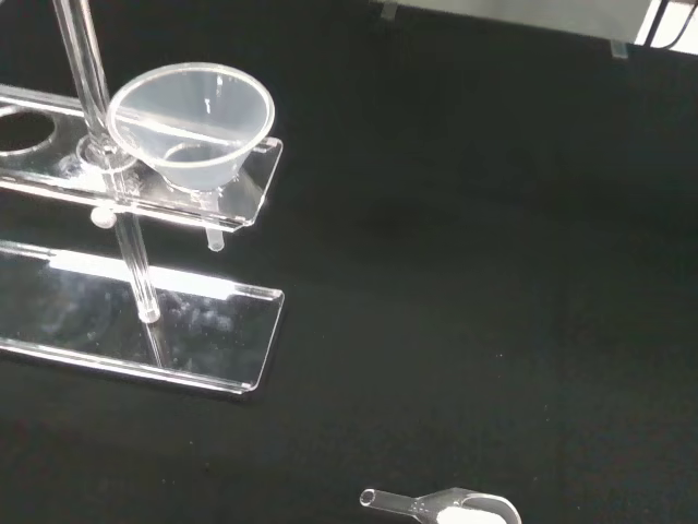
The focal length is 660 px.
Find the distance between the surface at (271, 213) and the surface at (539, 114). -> around 33.8 centimetres
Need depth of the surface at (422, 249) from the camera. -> around 60.7 centimetres
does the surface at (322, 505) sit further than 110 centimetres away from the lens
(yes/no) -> no
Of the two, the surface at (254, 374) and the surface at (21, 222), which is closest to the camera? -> the surface at (254, 374)
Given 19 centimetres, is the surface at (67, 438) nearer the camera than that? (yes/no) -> no
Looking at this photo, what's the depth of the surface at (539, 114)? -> around 75.4 centimetres
